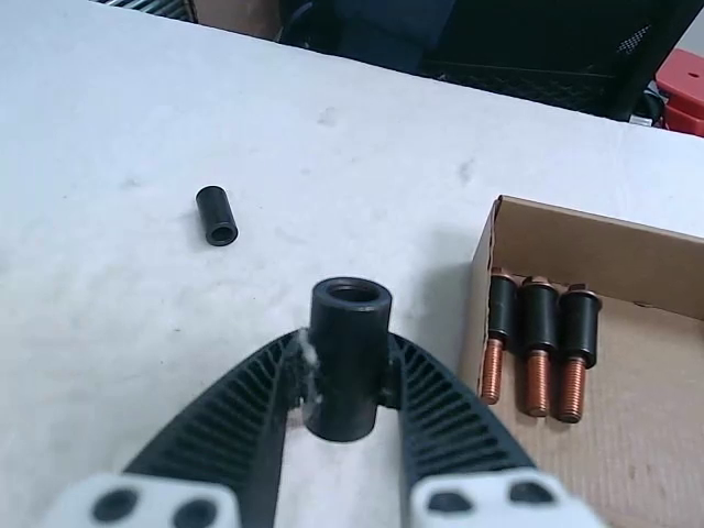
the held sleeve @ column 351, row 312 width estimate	22 millimeters
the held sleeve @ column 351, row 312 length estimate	44 millimeters
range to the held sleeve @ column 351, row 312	120 millimeters
